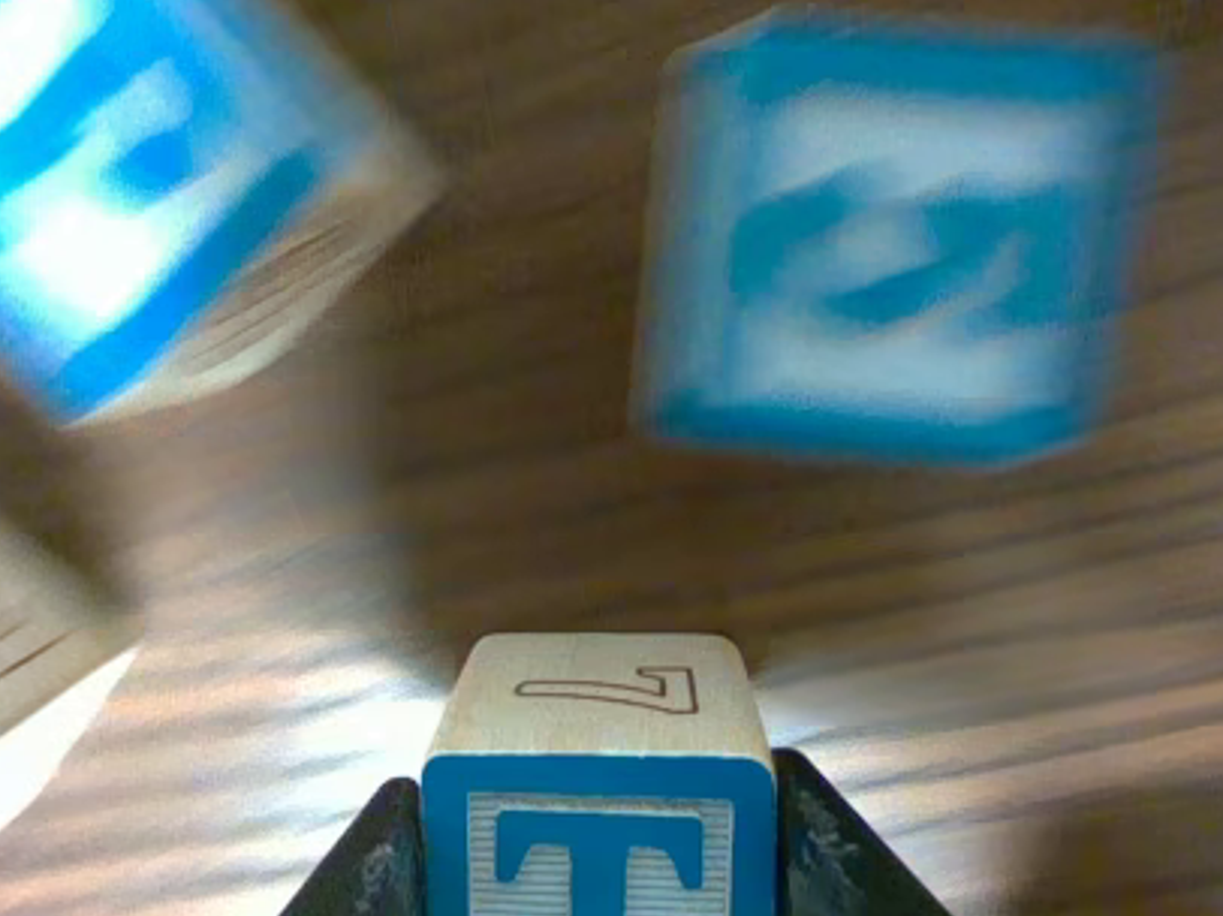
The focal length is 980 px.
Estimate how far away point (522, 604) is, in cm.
11.1
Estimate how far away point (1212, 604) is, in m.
0.106
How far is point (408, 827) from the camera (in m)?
0.083
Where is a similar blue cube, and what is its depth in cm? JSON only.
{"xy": [911, 164], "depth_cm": 7.1}
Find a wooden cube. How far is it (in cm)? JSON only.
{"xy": [134, 170], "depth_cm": 7.3}
